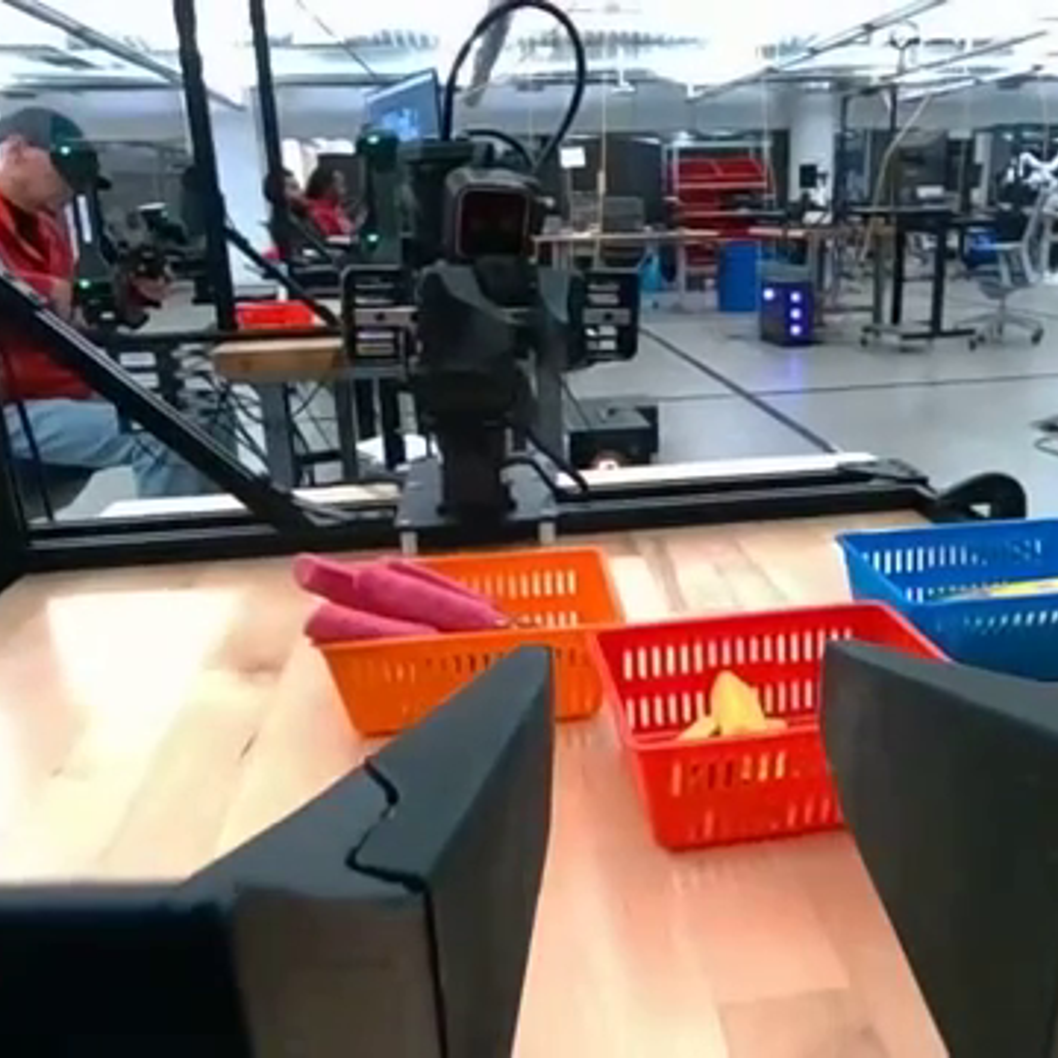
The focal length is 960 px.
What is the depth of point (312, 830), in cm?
6.4
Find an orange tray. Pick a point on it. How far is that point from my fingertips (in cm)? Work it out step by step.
Where the fingertips would meet: at (702, 685), depth ≈ 10.9 cm
Orange tray: at (545, 586), depth ≈ 56.7 cm
Ahead = object depth - fingertip depth = 56.7 - 10.9 = 45.8 cm
Right of the fingertips ≈ -4.9 cm
Down from the fingertips ≈ 1.9 cm
Straight-line distance = sqrt(ahead^2 + right^2 + down^2) = sqrt(45.8^2 + (-4.9)^2 + 1.9^2) = 46.1 cm
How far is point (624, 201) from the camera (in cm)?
478.5
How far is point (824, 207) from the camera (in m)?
4.767
